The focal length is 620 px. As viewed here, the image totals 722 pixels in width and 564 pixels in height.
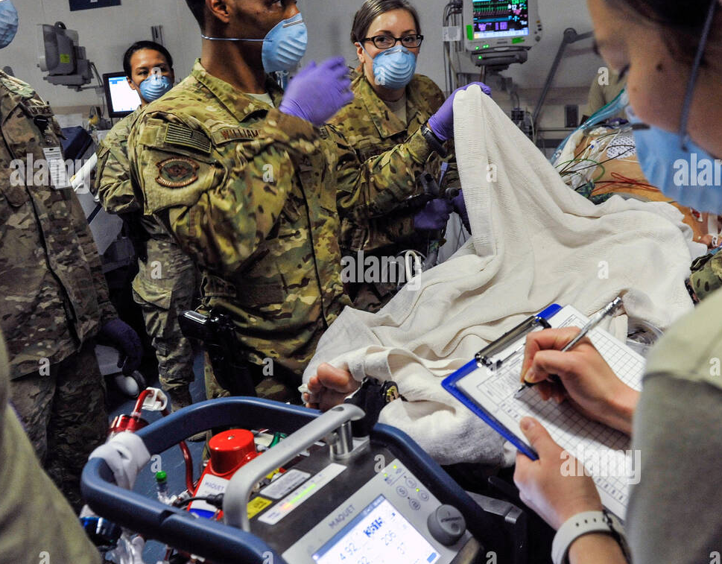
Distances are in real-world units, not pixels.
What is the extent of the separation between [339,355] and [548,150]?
341 centimetres

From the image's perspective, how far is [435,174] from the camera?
2.59 m

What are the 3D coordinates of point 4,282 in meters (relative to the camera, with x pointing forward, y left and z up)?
(1.91, 1.08, 0.00)

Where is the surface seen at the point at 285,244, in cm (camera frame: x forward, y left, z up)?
(165, 20, 10)

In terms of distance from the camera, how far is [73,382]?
206 centimetres

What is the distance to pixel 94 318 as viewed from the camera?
6.96ft

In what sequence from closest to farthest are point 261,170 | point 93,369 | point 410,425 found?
1. point 410,425
2. point 261,170
3. point 93,369

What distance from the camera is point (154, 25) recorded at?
417 cm

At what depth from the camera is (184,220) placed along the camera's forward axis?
4.70 feet

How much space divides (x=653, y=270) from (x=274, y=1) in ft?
3.94

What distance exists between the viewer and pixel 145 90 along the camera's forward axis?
333 centimetres

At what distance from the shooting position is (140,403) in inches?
37.9

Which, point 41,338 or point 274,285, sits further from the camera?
point 41,338

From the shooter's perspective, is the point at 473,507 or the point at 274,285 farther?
the point at 274,285

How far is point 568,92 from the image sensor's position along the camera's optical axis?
4.14 m

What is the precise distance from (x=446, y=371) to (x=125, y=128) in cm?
227

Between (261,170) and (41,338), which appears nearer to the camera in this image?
(261,170)

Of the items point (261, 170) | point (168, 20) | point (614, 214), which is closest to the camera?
point (261, 170)

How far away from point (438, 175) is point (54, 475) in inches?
71.5

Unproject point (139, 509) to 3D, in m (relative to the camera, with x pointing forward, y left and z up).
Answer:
(0.68, 0.24, -0.25)

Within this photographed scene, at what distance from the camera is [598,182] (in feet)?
7.36

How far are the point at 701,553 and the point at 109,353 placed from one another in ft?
12.2

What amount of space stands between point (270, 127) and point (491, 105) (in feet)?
2.13
